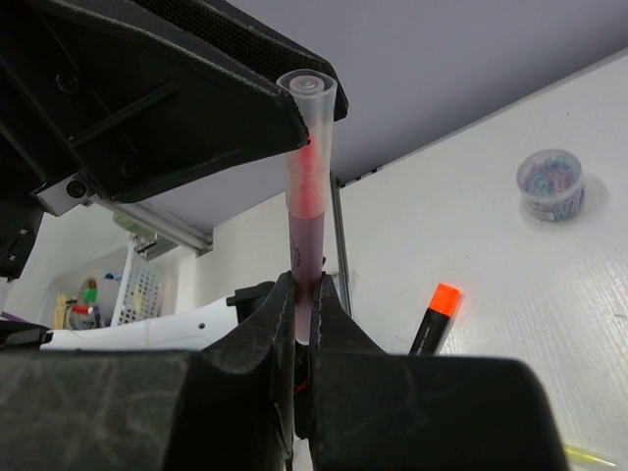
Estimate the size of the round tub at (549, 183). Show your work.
Physical size: about 7.7 cm
Edges: (543, 151), (561, 221)
Apparent size = sqrt((561 - 543)^2 + (221 - 151)^2) = 72 px
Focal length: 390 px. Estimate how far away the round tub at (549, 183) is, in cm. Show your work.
Distance = focal length * physical size / apparent size = 390 * 7.7 / 72 = 41.7 cm
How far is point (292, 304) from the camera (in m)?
0.107
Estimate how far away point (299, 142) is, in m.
0.087
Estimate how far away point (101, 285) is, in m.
0.752
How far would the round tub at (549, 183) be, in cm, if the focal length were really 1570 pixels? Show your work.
Distance = focal length * physical size / apparent size = 1570 * 7.7 / 72 = 167.9 cm
